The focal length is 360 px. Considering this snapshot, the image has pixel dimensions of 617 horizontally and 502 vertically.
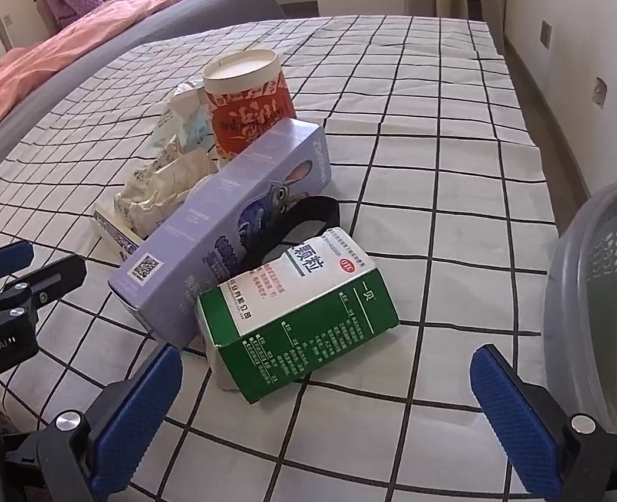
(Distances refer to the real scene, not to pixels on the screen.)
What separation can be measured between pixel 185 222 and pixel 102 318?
0.298 ft

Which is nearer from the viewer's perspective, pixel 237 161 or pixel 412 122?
pixel 237 161

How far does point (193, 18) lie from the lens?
2.552ft

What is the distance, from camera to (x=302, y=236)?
21.4cm

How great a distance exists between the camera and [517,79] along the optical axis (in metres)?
1.158

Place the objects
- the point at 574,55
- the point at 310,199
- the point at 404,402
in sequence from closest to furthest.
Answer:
1. the point at 404,402
2. the point at 310,199
3. the point at 574,55

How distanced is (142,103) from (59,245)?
9.71 inches

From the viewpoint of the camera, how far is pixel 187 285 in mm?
165

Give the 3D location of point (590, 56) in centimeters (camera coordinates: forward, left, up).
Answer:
(60.4, -70.3, 49.2)

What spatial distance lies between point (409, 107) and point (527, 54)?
132.3 centimetres

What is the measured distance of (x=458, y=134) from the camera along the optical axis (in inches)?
10.04

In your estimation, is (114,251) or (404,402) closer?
(404,402)

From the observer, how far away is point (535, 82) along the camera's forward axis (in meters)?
1.049

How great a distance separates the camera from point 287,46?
45.2 centimetres

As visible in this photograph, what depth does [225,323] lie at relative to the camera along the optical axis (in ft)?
0.490

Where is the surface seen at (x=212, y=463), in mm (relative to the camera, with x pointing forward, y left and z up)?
(135, 43, -93)

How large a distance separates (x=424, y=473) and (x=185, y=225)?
0.156m

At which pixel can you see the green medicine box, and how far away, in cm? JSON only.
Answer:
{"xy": [303, 317], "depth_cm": 14.8}
